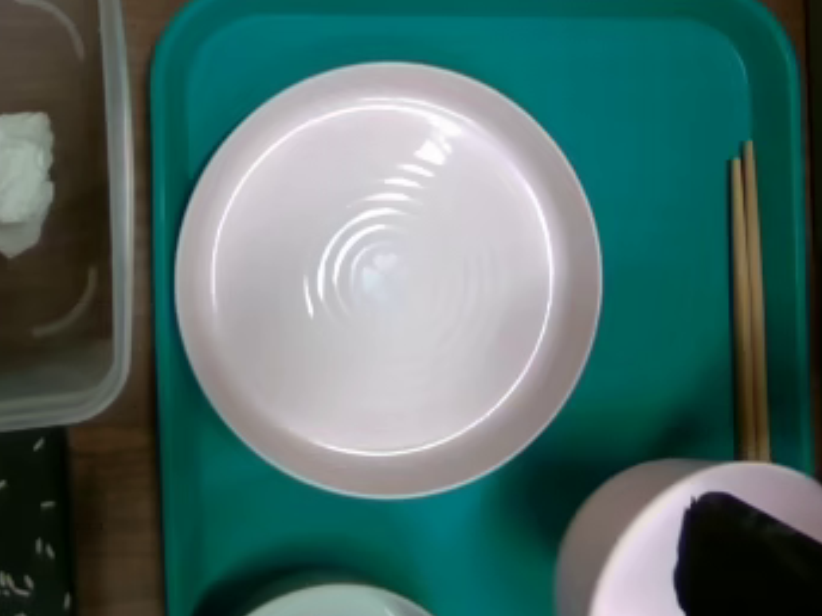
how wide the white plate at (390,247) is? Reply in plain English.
Width-wise, the white plate at (390,247) comes in at 0.185 m.
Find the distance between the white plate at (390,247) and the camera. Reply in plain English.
Measured from the camera, the white plate at (390,247) is 0.348 m away.
